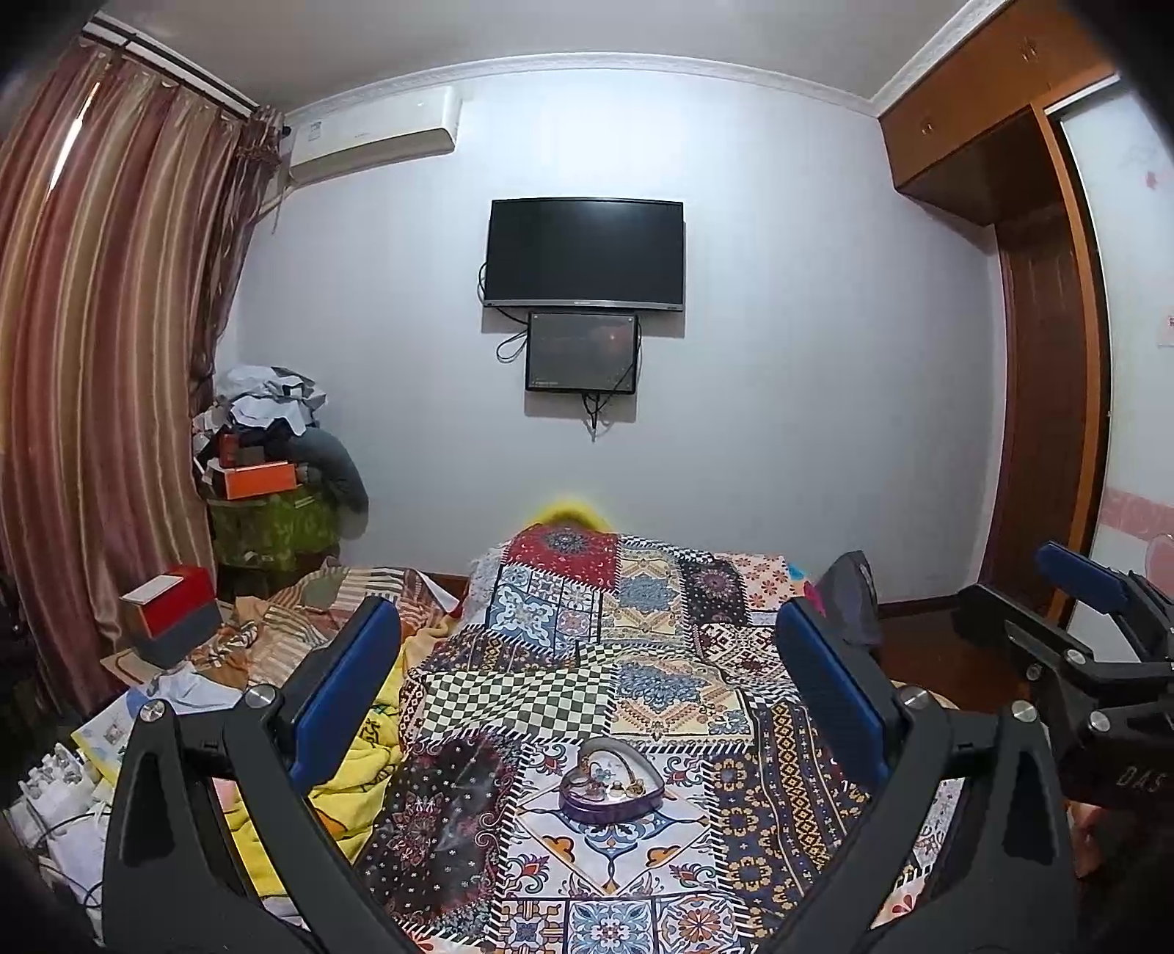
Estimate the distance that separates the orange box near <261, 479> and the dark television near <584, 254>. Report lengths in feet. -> Approximately 4.6 feet.
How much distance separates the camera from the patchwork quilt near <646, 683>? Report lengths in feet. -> 1.8 feet from the camera.
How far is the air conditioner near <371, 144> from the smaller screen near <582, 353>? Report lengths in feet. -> Roughly 4.5 feet in a straight line.
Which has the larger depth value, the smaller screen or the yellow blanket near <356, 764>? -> That's the smaller screen.
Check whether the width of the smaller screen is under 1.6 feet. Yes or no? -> yes
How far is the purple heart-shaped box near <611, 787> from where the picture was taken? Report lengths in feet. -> Around 1.2 feet.
